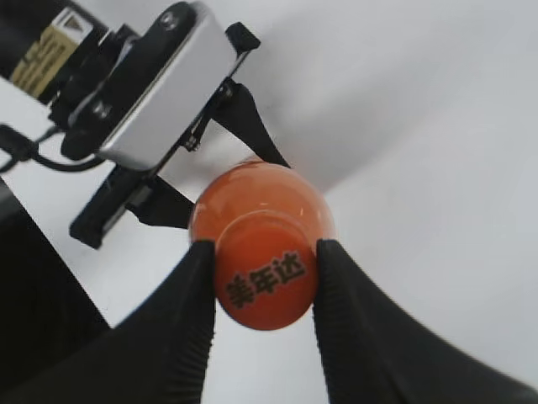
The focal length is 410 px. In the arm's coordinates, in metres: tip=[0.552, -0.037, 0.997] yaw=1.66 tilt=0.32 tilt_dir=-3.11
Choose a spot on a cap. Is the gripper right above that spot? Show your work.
Cap: pixel (266, 282)
Going straight down, the gripper lands at: (267, 273)
Offset right in the picture ≈ 0.000 m
Offset up in the picture ≈ 0.000 m
Picture right, in the arm's axes = (cos(yaw), sin(yaw)) = (cos(1.66), sin(1.66)) = (-0.089, 0.996)
Picture up, in the arm's axes = (-sin(yaw), cos(yaw)) = (-0.996, -0.089)
Move = offset right × picture right + offset up × picture up = 0.000 × (-0.089, 0.996) + 0.000 × (-0.996, -0.089) = (0.000, 0.000) m
New position = tip + move = (0.552, -0.037) + (0.000, 0.000) = (0.552, -0.037) m
Distance to move = √(0.000² + 0.000²) = 0.000 m
Lined up (within 0.02 m)? 0.000 < 0.02, so yes
